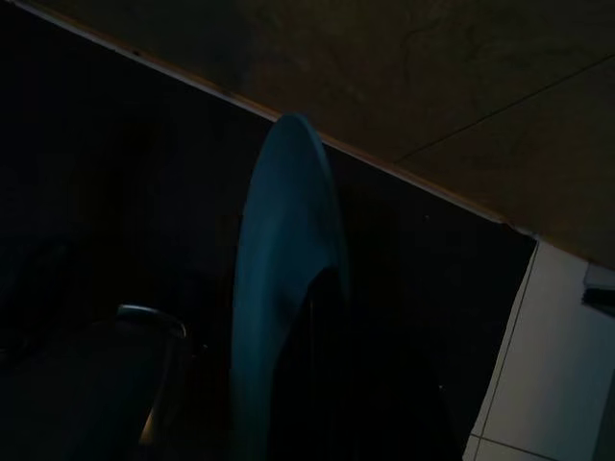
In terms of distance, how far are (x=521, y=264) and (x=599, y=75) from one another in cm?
52.8

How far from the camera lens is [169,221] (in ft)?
2.11

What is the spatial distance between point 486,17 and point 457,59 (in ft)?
0.20

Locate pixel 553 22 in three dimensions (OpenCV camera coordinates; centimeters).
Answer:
(18.3, -15.0, 28.7)

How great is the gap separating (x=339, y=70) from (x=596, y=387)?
85.1 centimetres

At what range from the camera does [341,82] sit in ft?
1.59

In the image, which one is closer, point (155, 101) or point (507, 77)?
point (507, 77)

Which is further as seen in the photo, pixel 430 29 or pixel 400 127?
pixel 400 127

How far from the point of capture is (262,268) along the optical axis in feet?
0.70

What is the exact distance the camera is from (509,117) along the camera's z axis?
425 mm

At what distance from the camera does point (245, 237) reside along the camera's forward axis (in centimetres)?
23.1

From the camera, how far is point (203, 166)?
648 millimetres

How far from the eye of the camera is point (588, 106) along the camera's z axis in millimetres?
362

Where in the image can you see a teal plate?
(282,288)

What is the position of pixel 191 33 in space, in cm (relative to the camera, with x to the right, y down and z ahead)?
(-15.1, -25.0, 50.4)

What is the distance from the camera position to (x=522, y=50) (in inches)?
12.83

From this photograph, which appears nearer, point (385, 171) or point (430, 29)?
point (430, 29)

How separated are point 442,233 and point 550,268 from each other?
0.847 ft
